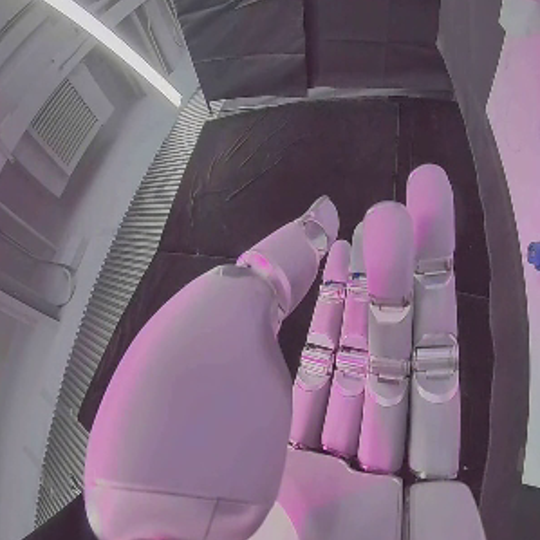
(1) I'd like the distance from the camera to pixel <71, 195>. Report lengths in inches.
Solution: 55.4
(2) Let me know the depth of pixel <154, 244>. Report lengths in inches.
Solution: 43.1
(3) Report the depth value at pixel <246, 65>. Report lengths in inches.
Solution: 43.9
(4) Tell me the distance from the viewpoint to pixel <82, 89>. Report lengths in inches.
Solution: 53.0
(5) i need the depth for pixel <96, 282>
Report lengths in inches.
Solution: 45.1
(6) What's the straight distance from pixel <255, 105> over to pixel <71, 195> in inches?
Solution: 53.6
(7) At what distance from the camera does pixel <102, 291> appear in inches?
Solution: 43.4
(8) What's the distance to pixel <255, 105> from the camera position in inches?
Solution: 51.2
